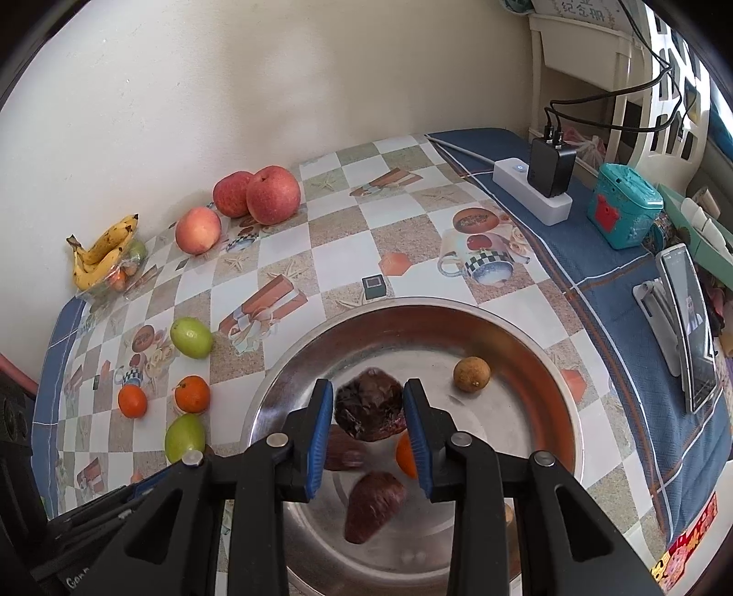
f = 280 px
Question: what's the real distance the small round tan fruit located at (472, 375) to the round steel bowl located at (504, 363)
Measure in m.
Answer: 0.031 metres

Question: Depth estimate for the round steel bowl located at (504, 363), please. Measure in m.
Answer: 0.190 metres

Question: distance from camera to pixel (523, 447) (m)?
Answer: 0.162 metres

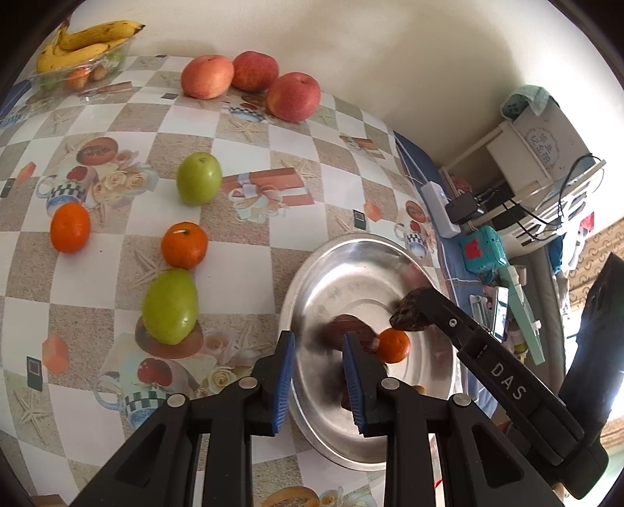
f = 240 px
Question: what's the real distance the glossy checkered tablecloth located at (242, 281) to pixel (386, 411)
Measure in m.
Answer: 0.155 metres

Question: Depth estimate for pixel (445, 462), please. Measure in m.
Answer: 0.050 metres

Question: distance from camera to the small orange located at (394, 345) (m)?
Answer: 0.215 metres

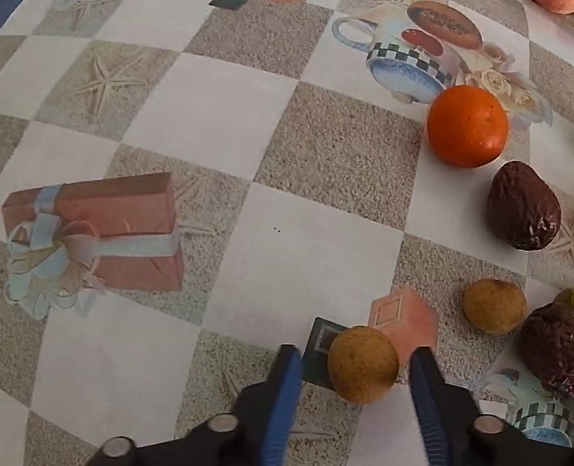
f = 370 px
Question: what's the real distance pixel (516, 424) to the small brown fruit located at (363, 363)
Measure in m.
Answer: 0.089 metres

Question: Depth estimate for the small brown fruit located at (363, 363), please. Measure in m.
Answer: 0.107 metres

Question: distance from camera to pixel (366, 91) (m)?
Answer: 0.171 metres

